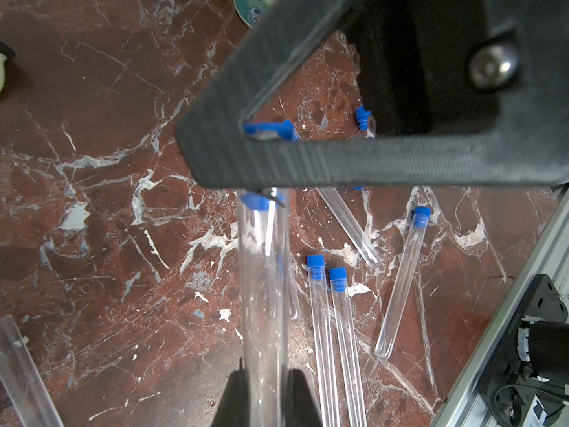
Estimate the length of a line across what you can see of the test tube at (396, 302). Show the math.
Real span: about 15.9 cm
Edge pixels: (381, 358), (423, 206)
Span in pixels = sqrt((423 - 381)^2 + (358 - 206)^2) = 158 px
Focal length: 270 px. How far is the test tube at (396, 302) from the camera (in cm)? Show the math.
Distance = focal length * real span / span in pixels = 270 * 15.9 / 158 = 27.2 cm
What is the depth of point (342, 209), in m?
0.26
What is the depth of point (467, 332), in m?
0.31
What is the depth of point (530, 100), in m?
0.05
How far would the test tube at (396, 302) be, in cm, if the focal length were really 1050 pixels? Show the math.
Distance = focal length * real span / span in pixels = 1050 * 15.9 / 158 = 105.7 cm
